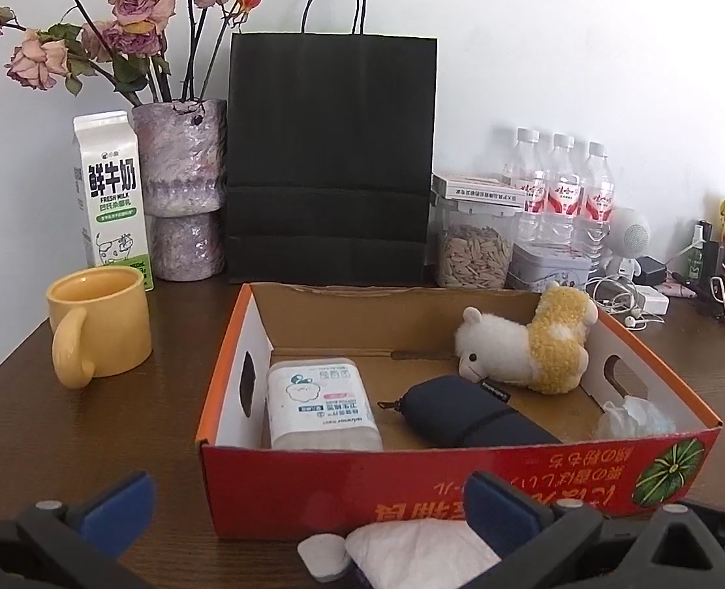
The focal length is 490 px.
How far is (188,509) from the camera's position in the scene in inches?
10.17

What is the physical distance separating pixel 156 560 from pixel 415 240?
489 mm

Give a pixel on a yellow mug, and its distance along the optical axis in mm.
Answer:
[101,325], 369 mm

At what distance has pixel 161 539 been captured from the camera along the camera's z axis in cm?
23.3

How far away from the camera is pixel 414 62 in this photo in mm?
544

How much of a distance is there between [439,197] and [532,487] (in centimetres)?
42.7

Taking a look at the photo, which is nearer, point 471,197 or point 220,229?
point 471,197

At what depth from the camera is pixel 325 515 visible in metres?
0.23

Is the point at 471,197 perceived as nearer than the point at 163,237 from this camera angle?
Yes

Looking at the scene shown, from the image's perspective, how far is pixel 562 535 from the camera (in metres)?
0.08

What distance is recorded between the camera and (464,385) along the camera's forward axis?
36.0cm

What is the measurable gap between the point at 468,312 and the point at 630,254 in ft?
1.52

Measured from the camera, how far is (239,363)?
0.32 m

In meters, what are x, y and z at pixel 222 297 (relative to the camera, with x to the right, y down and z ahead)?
(-0.169, 0.002, 0.575)

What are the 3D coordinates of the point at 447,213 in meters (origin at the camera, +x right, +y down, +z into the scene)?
(0.109, -0.103, 0.608)

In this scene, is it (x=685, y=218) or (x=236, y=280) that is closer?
(x=236, y=280)

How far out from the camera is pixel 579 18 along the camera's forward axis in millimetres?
628

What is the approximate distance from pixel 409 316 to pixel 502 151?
15.48 inches
